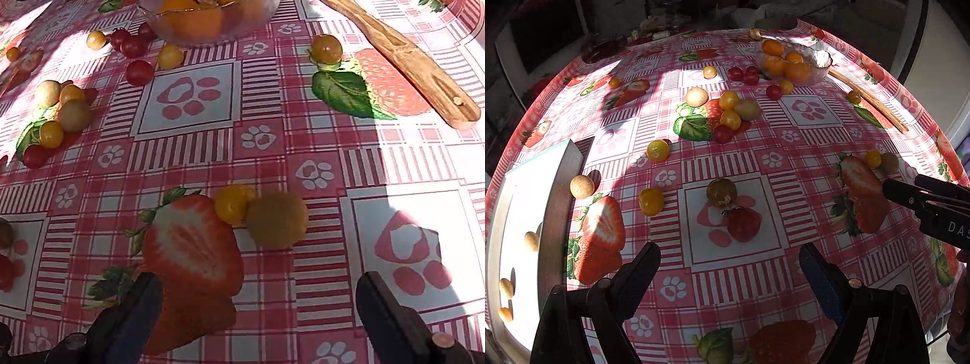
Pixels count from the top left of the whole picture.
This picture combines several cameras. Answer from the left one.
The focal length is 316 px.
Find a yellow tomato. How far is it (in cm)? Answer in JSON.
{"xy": [231, 203], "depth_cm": 14.3}
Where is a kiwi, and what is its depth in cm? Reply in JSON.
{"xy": [277, 220], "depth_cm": 13.3}
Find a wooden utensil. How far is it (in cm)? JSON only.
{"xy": [399, 46], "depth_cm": 20.0}
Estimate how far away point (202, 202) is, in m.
0.164
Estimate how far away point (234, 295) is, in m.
0.138
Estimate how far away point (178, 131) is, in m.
0.192
